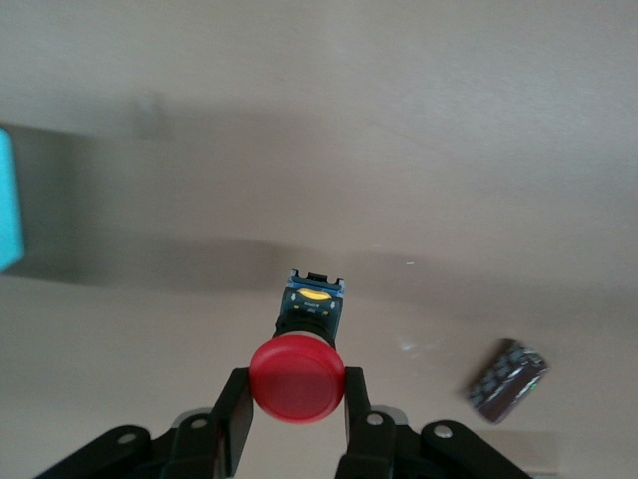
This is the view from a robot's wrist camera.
Need the farther of the red cap and the yellow button @ column 311, row 294 from the camera.
It would be the yellow button.
Before the grasp: does the red cap fit within a 2 cm grip aperture? Answer yes or no.
No.
